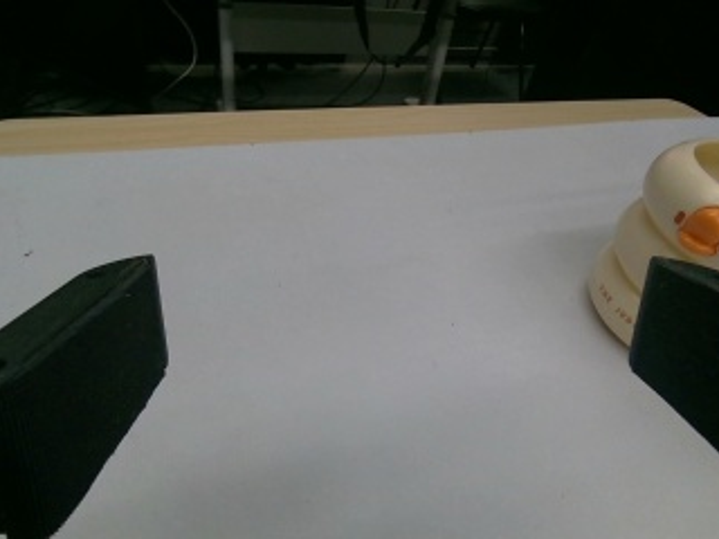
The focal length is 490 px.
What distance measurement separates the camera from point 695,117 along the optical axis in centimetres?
56.0

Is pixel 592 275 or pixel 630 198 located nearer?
pixel 592 275

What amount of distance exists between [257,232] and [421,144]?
183 millimetres

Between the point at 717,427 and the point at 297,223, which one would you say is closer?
the point at 717,427

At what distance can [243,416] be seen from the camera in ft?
0.702

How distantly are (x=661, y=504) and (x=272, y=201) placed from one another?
0.271 m

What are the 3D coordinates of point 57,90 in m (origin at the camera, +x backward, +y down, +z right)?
(-1.541, -0.564, -0.953)

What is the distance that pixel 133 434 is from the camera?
7.92 inches

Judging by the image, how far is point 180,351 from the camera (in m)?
0.234

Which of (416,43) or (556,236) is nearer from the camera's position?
(556,236)

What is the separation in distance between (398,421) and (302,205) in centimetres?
16.7

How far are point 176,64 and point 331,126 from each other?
149.0cm

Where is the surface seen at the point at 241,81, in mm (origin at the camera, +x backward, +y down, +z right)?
(-1916, -736, -462)

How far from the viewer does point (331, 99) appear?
1.903 metres

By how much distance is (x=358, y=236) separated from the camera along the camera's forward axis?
0.316 meters

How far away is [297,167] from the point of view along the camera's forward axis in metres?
0.367

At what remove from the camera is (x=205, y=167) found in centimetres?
35.1
